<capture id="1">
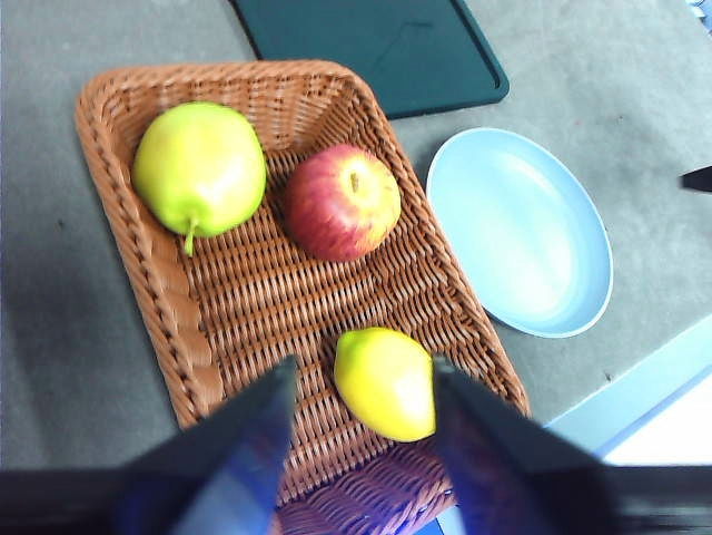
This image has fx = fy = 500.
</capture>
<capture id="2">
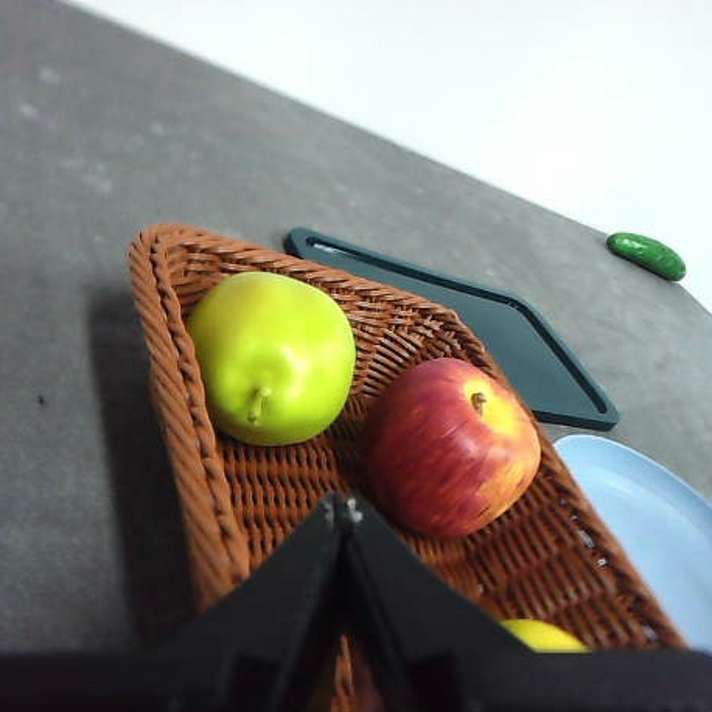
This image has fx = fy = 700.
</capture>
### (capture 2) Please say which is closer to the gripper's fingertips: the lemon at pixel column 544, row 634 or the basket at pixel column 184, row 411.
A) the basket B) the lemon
A)

